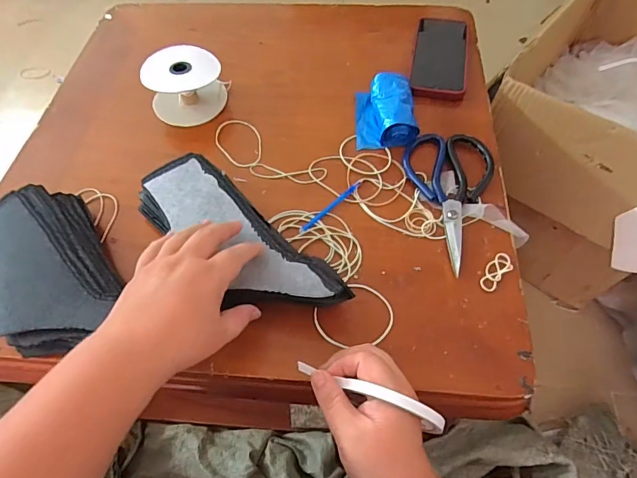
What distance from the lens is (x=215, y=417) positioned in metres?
0.68

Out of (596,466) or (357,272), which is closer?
(357,272)

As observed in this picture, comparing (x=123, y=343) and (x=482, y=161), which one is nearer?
(x=123, y=343)

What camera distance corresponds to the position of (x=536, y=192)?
0.65 metres

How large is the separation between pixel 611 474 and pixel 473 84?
2.015ft

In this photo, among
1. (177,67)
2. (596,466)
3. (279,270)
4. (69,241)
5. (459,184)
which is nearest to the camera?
(279,270)

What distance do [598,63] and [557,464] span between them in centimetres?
69.8

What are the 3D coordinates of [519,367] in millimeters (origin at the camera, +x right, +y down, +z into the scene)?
(189, 121, 402)

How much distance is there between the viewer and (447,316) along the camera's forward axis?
427mm

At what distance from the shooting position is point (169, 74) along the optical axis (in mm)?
562

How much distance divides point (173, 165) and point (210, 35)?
12.53 inches

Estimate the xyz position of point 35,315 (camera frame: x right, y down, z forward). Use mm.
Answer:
(-263, 71, 397)

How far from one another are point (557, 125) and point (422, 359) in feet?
1.30

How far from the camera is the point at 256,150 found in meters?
0.55

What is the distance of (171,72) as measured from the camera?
56.2 cm

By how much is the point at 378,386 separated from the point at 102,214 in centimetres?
37.4

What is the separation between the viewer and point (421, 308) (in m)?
0.43

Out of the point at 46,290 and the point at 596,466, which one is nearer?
the point at 46,290

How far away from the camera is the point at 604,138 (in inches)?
22.11

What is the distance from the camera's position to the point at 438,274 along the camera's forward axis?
451 millimetres

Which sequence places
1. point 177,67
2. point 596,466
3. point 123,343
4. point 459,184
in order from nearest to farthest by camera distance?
point 123,343
point 459,184
point 177,67
point 596,466

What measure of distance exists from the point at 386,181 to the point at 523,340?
9.10 inches

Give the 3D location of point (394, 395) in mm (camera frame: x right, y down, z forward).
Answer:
(56, 116, 316)
